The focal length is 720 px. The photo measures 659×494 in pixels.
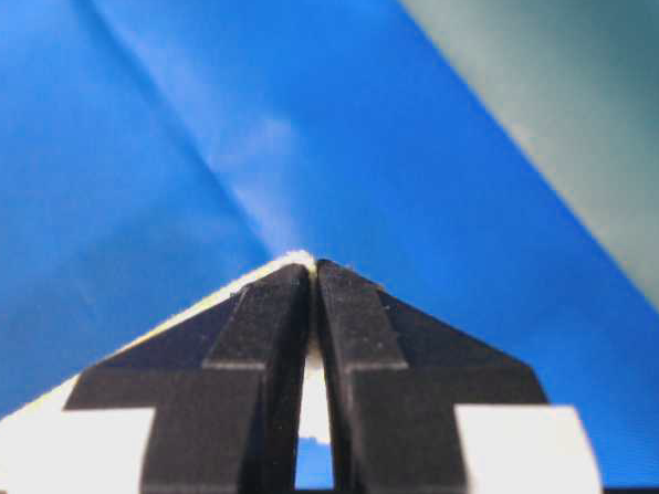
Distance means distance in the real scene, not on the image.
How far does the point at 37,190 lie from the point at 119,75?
7.0 centimetres

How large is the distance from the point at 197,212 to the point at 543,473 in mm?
269

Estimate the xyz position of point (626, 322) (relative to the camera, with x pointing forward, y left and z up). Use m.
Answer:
(0.299, -0.123, -0.031)

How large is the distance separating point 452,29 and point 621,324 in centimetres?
15.7

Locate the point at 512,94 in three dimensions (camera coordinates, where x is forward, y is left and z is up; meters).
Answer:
(0.331, -0.084, 0.070)

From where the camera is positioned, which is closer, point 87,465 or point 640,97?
point 87,465

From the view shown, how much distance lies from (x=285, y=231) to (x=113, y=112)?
106mm

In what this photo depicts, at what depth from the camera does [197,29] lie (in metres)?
0.36

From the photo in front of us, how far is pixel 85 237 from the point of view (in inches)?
12.60

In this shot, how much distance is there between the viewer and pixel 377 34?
14.08 inches

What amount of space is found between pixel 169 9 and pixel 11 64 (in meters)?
0.08

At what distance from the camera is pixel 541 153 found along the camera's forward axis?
0.33 meters

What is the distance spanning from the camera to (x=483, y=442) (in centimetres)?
7.2

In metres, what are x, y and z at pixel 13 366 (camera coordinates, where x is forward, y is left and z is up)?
(0.300, 0.133, -0.050)

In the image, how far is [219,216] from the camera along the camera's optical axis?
1.057 ft

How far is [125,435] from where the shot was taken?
0.230 feet

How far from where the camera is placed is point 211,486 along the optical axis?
64mm

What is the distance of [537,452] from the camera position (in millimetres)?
71

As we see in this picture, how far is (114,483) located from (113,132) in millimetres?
297

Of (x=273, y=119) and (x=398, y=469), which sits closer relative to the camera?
(x=398, y=469)
